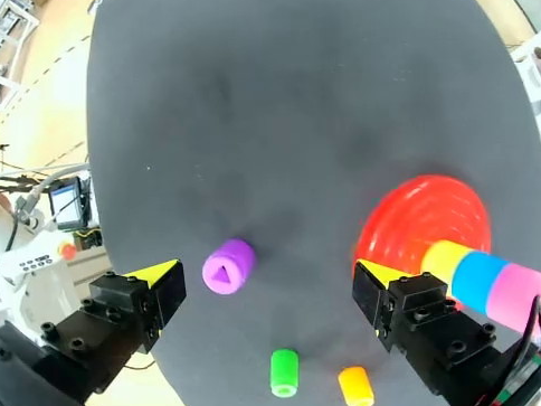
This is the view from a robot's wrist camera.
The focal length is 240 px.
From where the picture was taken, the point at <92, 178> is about 22.6 centimetres away.
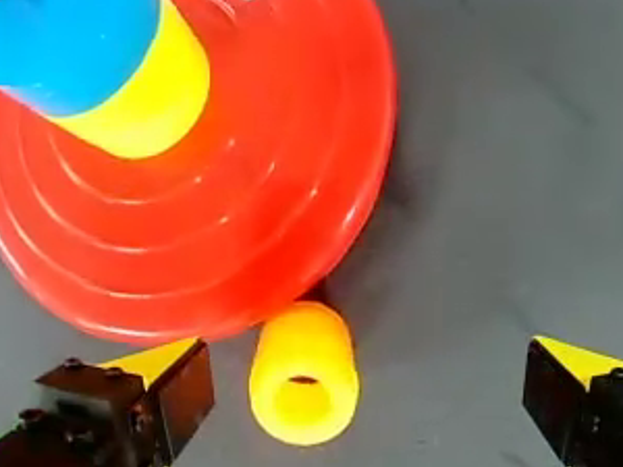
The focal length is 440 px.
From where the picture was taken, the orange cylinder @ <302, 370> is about 10.1 centimetres away.
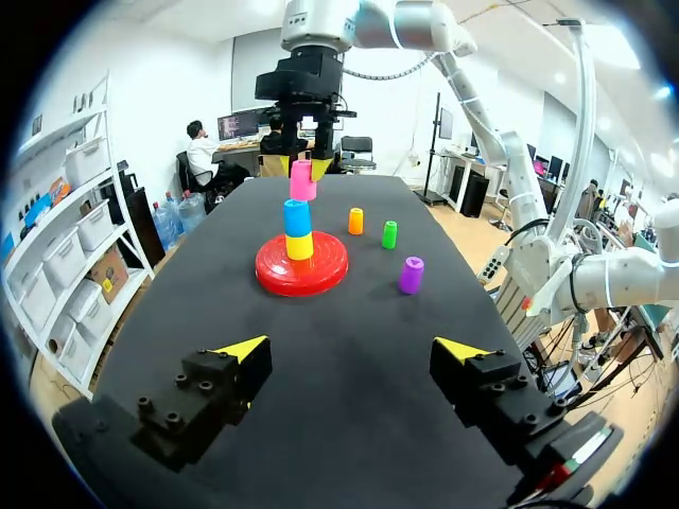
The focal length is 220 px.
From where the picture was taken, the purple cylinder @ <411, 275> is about 34.0 centimetres away.
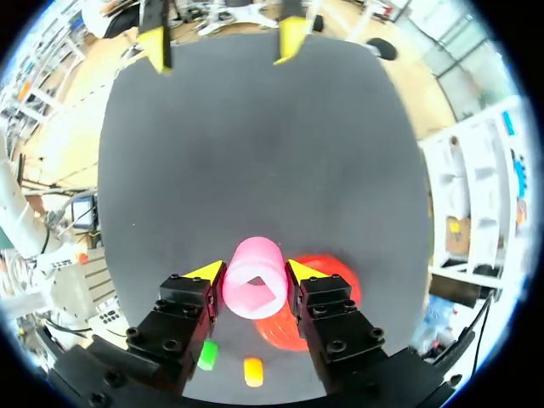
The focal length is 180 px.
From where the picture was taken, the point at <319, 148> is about 25.3 centimetres away.
